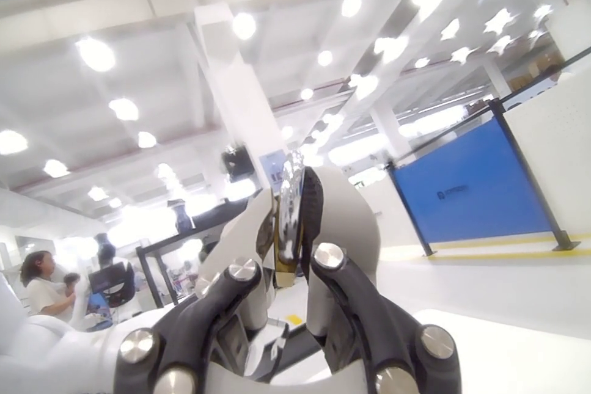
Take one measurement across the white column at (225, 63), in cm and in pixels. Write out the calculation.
True size ≈ 168.0 cm
Edge pixels: (202, 6), (264, 156)
Size in pixels = sqrt((264 - 202)^2 + (156 - 6)^2) = 162 px
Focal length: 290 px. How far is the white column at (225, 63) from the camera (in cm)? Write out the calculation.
Depth = focal length * true size / size in pixels = 290 * 168.0 / 162 = 300.7 cm
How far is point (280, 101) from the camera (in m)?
5.850
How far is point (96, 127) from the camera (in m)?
4.616
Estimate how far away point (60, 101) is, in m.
3.830
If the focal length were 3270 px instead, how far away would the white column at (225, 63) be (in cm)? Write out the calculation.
Depth = focal length * true size / size in pixels = 3270 * 168.0 / 162 = 3391.1 cm
